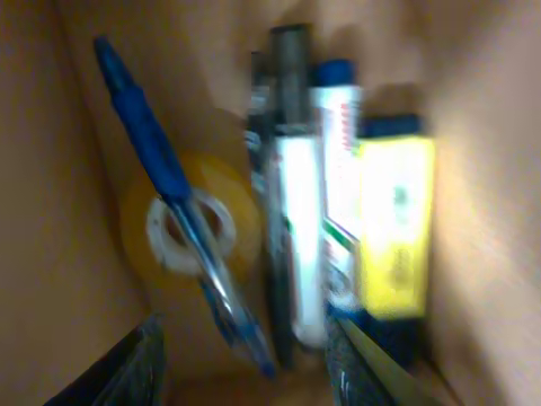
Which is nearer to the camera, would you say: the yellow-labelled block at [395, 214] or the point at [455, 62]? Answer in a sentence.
The point at [455, 62] sits closer.
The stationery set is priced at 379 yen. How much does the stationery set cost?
The stationery set costs 379 yen.
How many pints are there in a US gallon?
Eight pints
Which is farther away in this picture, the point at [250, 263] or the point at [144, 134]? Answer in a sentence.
That's the point at [250, 263].
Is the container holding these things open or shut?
Open at the top
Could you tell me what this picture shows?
It is a blurry view from above of a brown box or drawer holding pens or markers, a roll of tape and a yellow-labelled block, with dark gripper fingers at the bottom edge.
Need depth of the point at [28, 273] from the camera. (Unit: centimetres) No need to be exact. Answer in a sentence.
It's roughly 9 cm from the lens.
